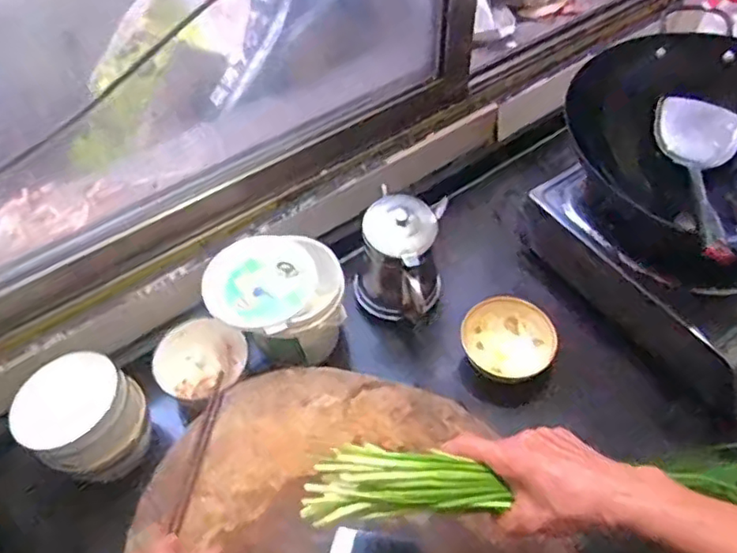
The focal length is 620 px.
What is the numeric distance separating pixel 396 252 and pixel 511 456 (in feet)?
1.058

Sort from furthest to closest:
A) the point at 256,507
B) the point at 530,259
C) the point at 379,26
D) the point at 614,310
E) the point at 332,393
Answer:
the point at 379,26 → the point at 530,259 → the point at 614,310 → the point at 332,393 → the point at 256,507

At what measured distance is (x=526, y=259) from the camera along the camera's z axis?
0.869 meters

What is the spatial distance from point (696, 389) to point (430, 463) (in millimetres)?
408

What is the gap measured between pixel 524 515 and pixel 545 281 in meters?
0.427

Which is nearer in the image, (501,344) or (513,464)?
(513,464)

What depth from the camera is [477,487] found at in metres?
0.480

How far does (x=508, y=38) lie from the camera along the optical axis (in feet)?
3.298

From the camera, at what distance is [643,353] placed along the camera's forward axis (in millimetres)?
748

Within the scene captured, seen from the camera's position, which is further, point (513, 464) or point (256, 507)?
point (256, 507)

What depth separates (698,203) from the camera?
0.725 meters

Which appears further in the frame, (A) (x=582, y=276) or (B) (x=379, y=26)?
(B) (x=379, y=26)

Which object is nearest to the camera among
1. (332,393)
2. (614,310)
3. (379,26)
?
(332,393)

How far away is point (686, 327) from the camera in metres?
0.692

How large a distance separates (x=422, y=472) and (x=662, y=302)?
398mm

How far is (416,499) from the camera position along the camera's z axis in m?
0.473

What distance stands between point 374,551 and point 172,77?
0.784 m

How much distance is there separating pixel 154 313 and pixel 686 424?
0.646m

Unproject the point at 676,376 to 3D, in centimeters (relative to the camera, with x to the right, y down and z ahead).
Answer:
(36.9, 12.0, 72.3)

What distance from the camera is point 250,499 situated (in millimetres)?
612

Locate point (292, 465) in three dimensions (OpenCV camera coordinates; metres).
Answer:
(-0.077, 0.194, 0.637)

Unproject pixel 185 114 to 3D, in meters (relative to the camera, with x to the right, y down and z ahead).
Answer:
(-0.294, -0.259, 1.006)

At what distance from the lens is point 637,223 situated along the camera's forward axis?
0.767 m
